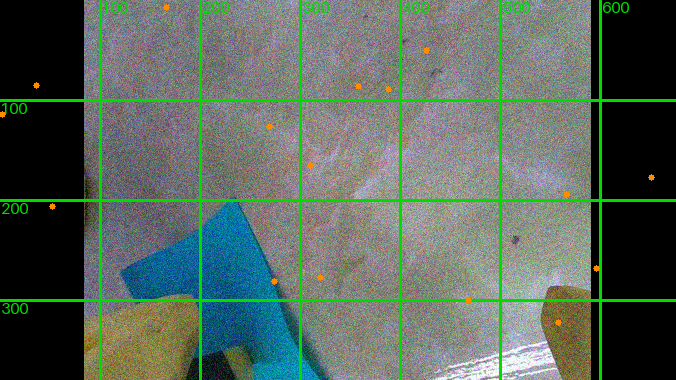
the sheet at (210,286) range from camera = 23.1 centimetres
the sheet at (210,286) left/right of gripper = Left
